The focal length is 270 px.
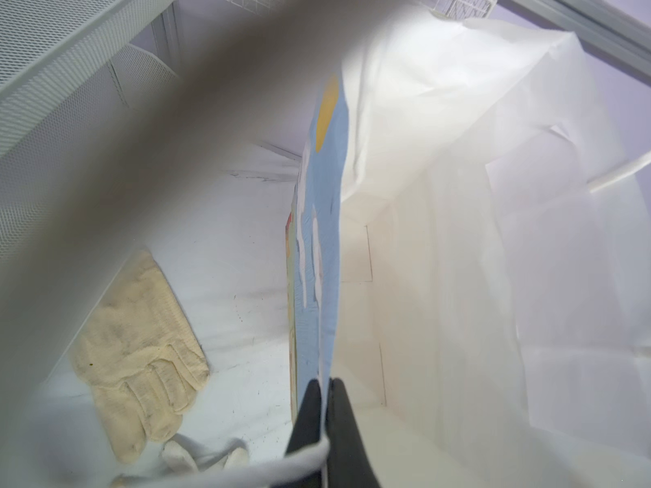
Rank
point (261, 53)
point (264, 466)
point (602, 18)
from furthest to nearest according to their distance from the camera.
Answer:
point (261, 53) → point (602, 18) → point (264, 466)

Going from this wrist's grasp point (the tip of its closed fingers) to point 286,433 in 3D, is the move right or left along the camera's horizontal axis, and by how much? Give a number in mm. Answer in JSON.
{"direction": "left", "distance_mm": 56}

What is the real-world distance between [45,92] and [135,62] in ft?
0.703

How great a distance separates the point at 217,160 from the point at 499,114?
51.4 centimetres

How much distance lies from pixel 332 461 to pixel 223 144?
0.607 m

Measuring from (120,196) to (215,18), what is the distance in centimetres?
32.0

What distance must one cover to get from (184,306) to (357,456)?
1.426 ft

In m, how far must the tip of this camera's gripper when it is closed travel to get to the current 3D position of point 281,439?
0.372

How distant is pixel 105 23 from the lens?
0.190m

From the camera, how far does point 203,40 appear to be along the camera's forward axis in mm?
477

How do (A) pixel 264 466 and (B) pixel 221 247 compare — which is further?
(B) pixel 221 247

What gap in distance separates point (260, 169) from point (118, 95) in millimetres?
253

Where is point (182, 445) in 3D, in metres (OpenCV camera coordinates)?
(-0.187, 0.245, 0.362)

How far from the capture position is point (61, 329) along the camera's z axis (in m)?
0.372

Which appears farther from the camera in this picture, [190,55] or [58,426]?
[190,55]

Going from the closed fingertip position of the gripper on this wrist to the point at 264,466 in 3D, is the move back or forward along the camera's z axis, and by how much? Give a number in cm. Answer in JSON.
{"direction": "back", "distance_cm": 3.3}

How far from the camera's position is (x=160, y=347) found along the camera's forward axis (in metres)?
0.394

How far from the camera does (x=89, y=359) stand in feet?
1.202

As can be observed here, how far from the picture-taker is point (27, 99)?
15.8 centimetres

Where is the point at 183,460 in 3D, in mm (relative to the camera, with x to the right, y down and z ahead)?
(-178, 253, 349)

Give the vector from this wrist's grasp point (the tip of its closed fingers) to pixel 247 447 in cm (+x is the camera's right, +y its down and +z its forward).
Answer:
(-10.6, 21.1, 28.6)

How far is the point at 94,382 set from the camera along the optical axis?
35.8 centimetres

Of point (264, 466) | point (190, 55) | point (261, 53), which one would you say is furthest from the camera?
point (190, 55)

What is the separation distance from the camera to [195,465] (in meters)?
0.350

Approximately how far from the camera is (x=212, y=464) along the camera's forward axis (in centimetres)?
35.9

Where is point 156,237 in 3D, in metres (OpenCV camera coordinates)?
(-0.283, -0.011, 0.463)

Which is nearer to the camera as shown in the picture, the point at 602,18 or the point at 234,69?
the point at 602,18
